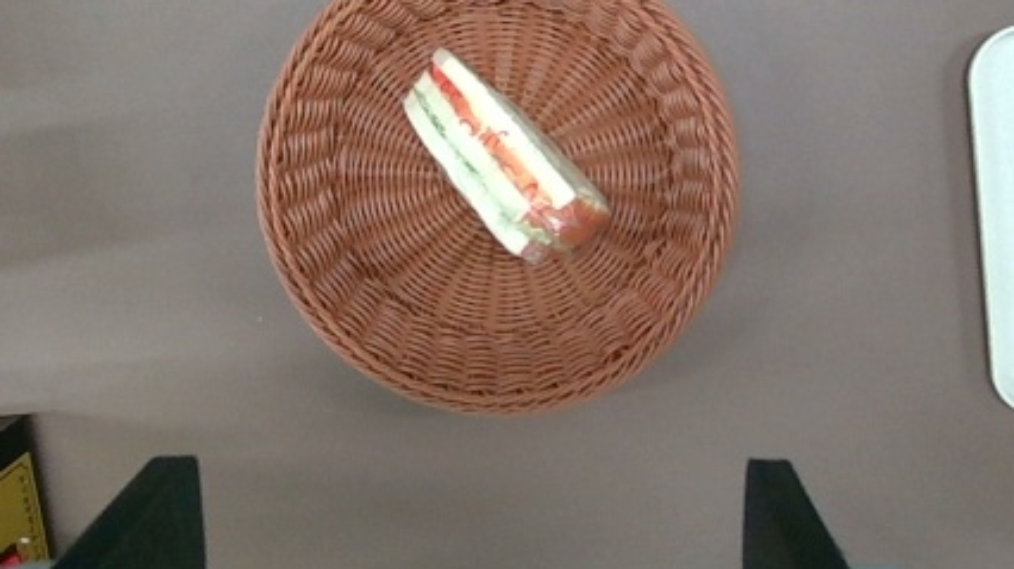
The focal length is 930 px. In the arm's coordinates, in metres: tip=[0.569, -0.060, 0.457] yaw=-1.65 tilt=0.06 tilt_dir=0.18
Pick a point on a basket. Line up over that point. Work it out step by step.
Basket: at (329, 284)
Where the gripper would land: (533, 211)
Error right in the picture: about -0.133 m
Error up in the picture: about -0.059 m
Picture right, in the arm's axes = (cos(yaw), sin(yaw)) = (cos(-1.65), sin(-1.65)) = (-0.079, -0.997)
Picture up, in the arm's axes = (-sin(yaw), cos(yaw)) = (0.997, -0.079)
Move = error right * picture right + error up * picture up = -0.133 * (-0.079, -0.997) + (-0.059) * (0.997, -0.079) = (-0.048, 0.137) m
Target = tip + move = (0.569, -0.060) + (-0.048, 0.137) = (0.521, 0.077) m
Distance to move = sqrt((-0.048)^2 + 0.137^2) = 0.145 m
Lined up before the move (within 0.02 m)? 0.145 >= 0.02, so no
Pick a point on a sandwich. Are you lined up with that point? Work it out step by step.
Sandwich: at (503, 158)
Where the gripper would land: (533, 211)
Error right in the picture: about -0.016 m
Error up in the picture: about 0.026 m
Picture right, in the arm's axes = (cos(yaw), sin(yaw)) = (cos(-1.65), sin(-1.65)) = (-0.079, -0.997)
Picture up, in the arm's axes = (-sin(yaw), cos(yaw)) = (0.997, -0.079)
Move = error right * picture right + error up * picture up = -0.016 * (-0.079, -0.997) + 0.026 * (0.997, -0.079) = (0.027, 0.014) m
Target = tip + move = (0.569, -0.060) + (0.027, 0.014) = (0.596, -0.046) m
Distance to move = sqrt(0.027^2 + 0.014^2) = 0.030 m
Lined up (within 0.02 m)? 0.030 >= 0.02, so no
